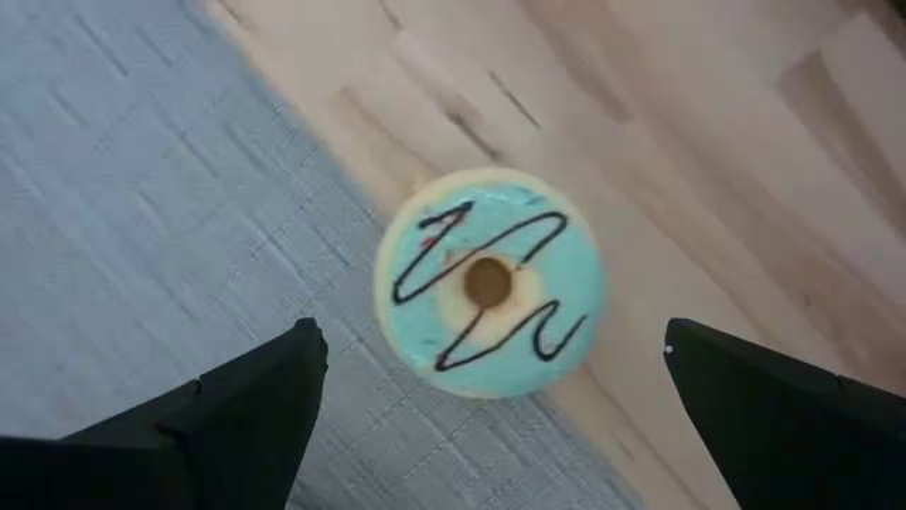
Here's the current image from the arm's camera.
A gripper closing on the mint donut at (489,285) needs an opening of about 7.9 centimeters.
In this image, the depth of the mint donut at (489,285) is roughly 16.6 centimeters.
